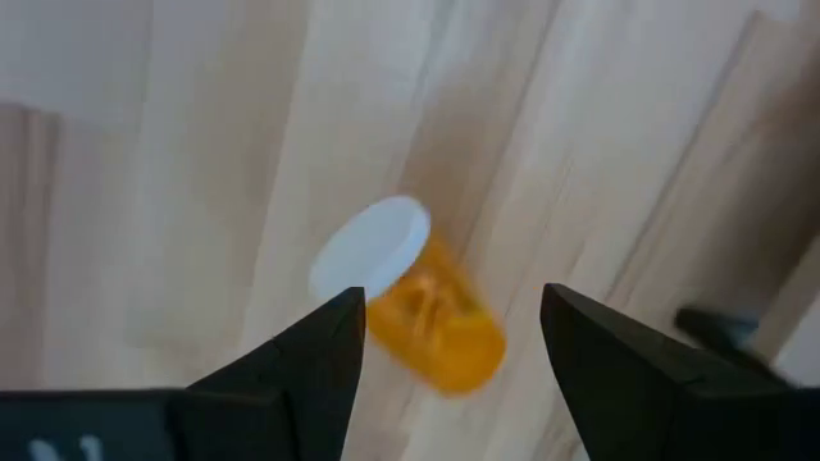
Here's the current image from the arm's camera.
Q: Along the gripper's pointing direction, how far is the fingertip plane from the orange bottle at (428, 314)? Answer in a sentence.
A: Ignoring sideways offset, the orange bottle at (428, 314) is ahead of the fingertips along the gripper's axis by 0.024 m.
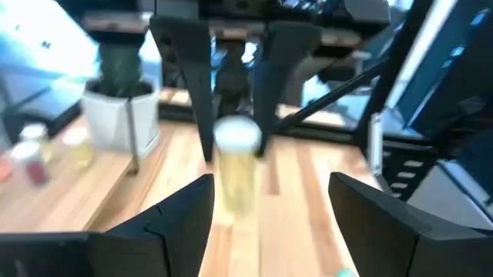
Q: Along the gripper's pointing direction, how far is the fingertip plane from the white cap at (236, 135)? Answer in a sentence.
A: Ignoring sideways offset, the white cap at (236, 135) is ahead of the fingertips along the gripper's axis by 0.029 m.
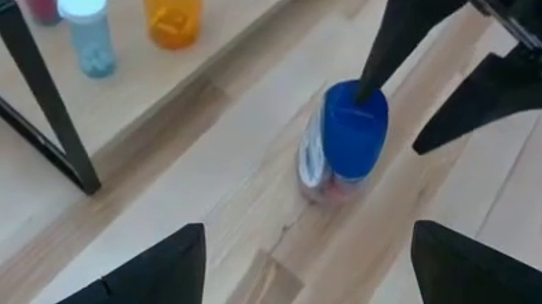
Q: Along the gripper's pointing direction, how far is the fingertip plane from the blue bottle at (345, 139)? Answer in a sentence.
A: Ignoring sideways offset, the blue bottle at (345, 139) is ahead of the fingertips along the gripper's axis by 0.166 m.
